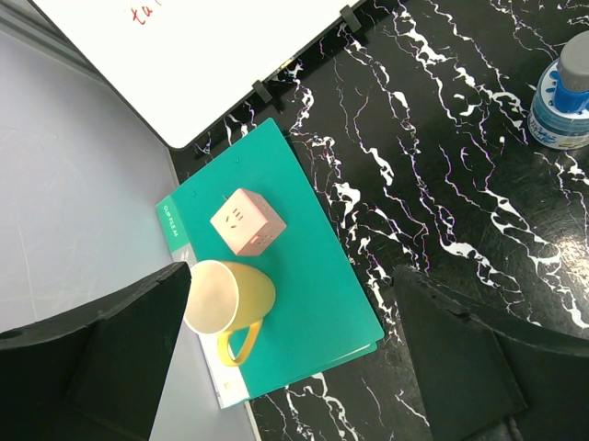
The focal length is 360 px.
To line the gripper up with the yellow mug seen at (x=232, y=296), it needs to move 7.1 centimeters left.
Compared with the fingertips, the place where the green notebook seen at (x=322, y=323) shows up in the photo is lower.
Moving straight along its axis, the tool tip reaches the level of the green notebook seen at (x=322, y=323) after 10.5 centimeters.
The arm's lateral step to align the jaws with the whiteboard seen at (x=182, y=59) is 15.4 centimeters left.
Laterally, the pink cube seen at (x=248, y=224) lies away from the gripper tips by 5.5 centimeters left.
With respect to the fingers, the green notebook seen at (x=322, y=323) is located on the right.
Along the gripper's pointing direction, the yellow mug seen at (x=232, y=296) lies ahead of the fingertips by 11.9 centimeters.
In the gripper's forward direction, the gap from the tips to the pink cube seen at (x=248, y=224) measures 19.4 centimeters.
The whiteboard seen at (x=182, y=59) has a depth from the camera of 48.3 centimeters.
